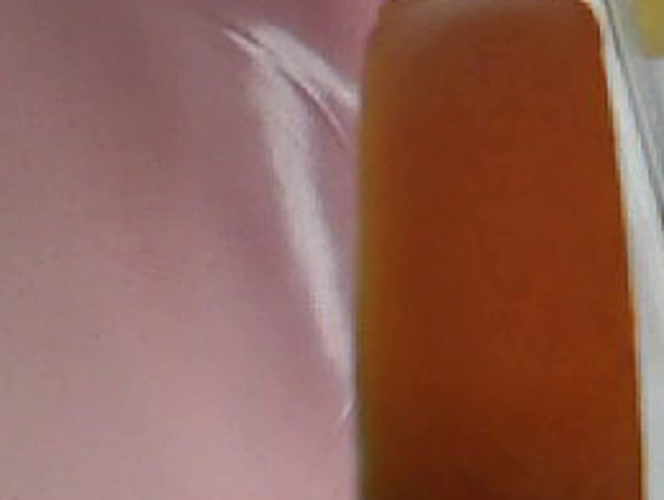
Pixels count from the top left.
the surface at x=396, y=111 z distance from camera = 8.5 centimeters
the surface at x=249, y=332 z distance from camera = 27.0 centimeters
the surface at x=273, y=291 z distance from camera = 27.2 centimeters
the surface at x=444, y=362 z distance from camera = 7.8 centimeters
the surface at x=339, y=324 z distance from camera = 27.7 centimeters
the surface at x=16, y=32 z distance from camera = 24.8 centimeters
